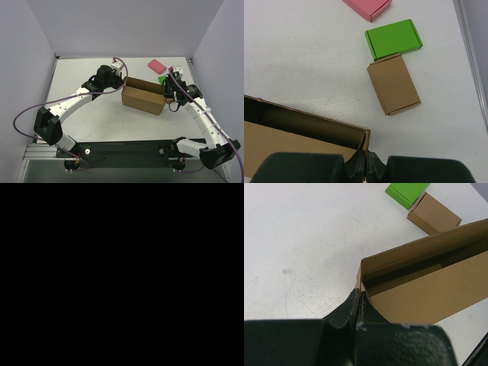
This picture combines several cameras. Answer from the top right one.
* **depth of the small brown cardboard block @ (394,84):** 34.8 cm.
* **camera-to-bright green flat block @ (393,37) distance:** 37.2 cm.
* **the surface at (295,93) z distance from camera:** 36.8 cm.
